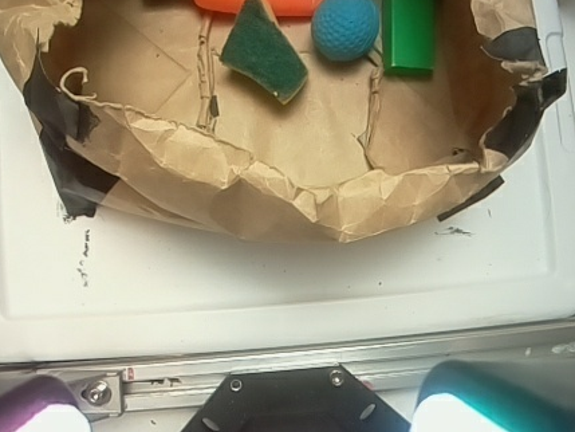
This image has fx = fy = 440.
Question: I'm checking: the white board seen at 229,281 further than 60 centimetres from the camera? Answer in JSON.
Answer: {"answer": false}

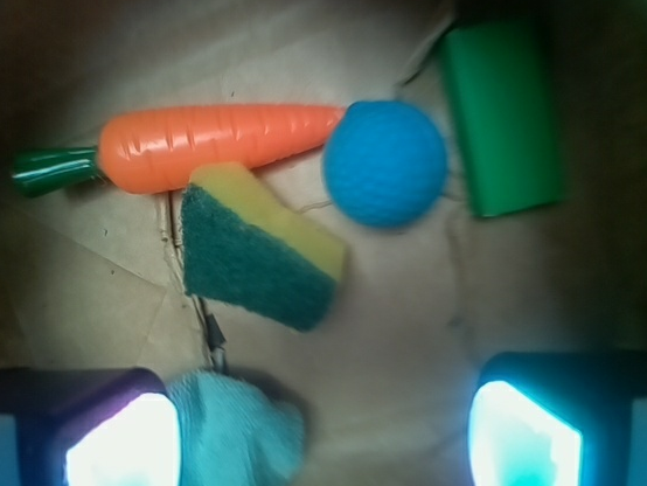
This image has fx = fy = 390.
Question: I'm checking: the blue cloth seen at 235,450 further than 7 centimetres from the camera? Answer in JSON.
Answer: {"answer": true}

